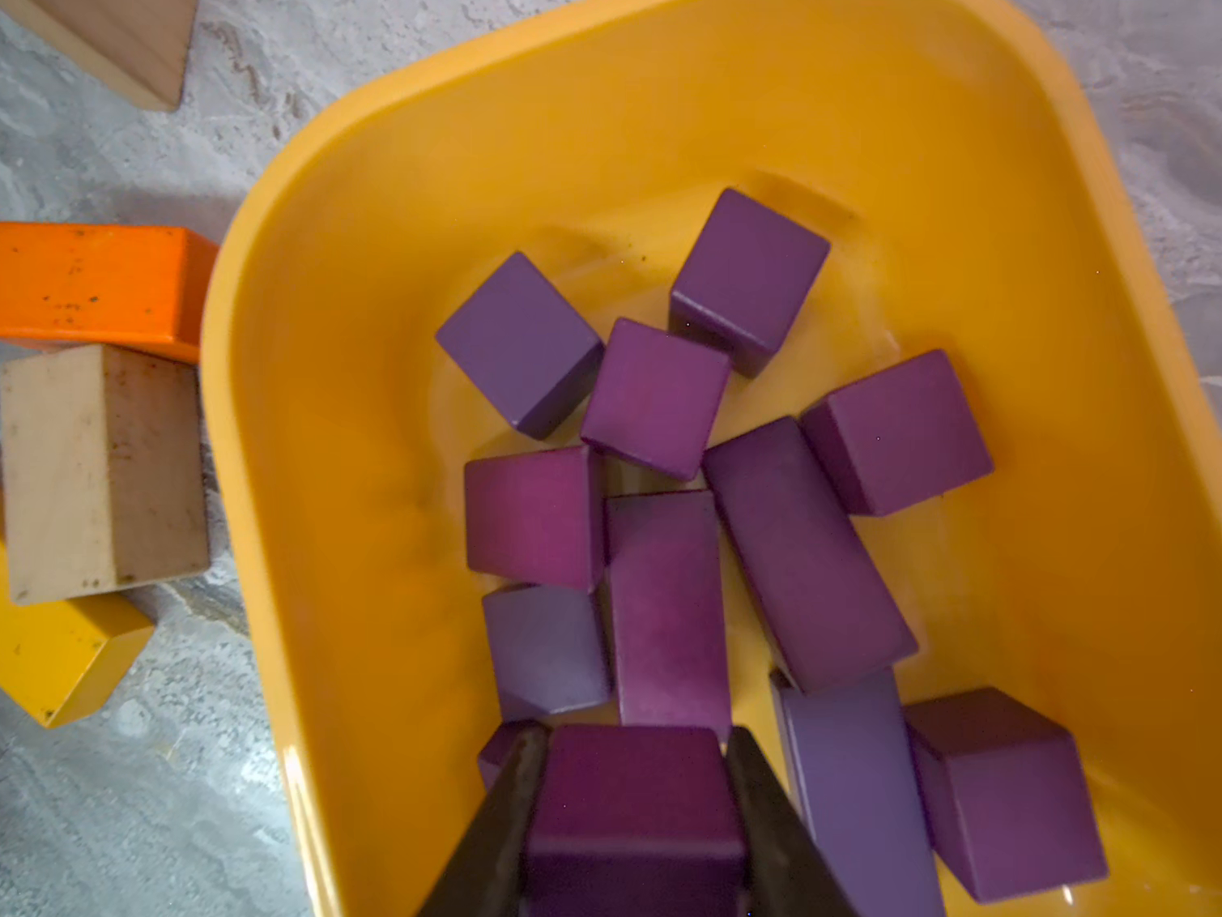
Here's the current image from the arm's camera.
[request] Which is nearer to bumping into the bottom border of the picture: the purple cube at x=1001, y=778 or the purple brick at x=839, y=633?
[reply] The purple cube.
[request] Moving the purple cube at x=1001, y=778 the greatest distance sideways to touch a side border, which border, left or right, would it touch?
[reply] Left.
